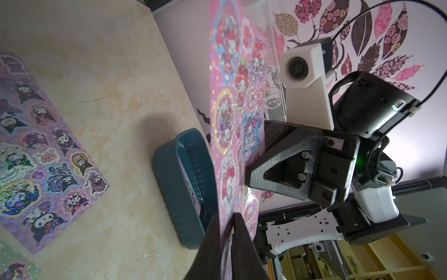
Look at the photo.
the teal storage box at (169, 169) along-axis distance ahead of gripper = 16.8 cm
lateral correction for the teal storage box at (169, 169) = left
